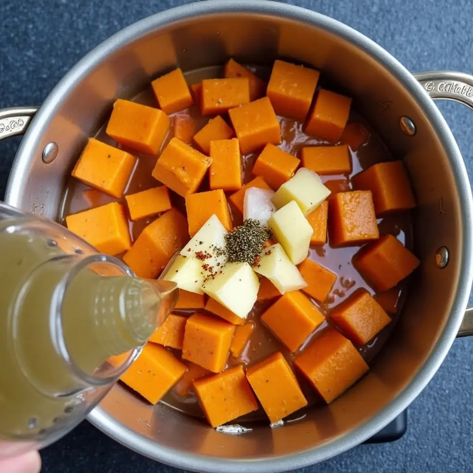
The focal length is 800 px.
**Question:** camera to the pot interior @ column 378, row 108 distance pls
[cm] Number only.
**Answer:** 42.2

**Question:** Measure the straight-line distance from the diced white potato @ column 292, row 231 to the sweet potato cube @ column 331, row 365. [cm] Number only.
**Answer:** 7.2

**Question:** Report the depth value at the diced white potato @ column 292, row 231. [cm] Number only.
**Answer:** 40.0

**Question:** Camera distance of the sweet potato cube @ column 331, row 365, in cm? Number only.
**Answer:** 40.9

